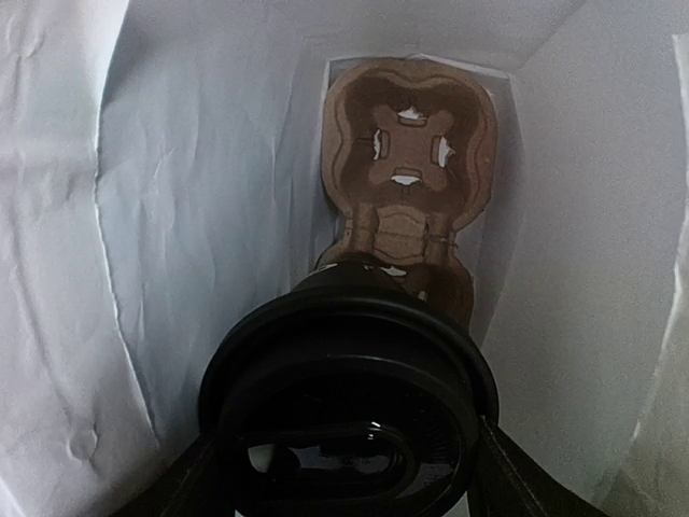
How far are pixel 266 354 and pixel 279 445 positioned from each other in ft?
0.079

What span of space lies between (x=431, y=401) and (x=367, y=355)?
0.020 metres

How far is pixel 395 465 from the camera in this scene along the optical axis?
0.275ft

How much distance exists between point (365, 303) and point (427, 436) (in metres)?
0.037

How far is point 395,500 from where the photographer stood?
0.274ft

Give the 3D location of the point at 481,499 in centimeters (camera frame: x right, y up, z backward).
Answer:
(3.8, -6.8, -8.2)

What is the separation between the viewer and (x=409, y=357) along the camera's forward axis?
8.1cm

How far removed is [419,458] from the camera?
0.271 ft

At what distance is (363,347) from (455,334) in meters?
0.027

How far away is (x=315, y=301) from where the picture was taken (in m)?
0.089

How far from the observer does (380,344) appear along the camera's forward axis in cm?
8.2

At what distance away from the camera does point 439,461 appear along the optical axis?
82 millimetres

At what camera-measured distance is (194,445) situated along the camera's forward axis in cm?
7.8

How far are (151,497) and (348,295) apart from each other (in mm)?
65

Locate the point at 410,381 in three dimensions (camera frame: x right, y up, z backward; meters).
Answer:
(0.015, -0.028, -0.079)

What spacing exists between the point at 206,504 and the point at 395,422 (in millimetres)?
53

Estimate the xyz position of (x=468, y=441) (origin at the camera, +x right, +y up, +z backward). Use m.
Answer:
(0.031, -0.047, -0.082)

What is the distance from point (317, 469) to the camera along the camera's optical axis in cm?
8.6
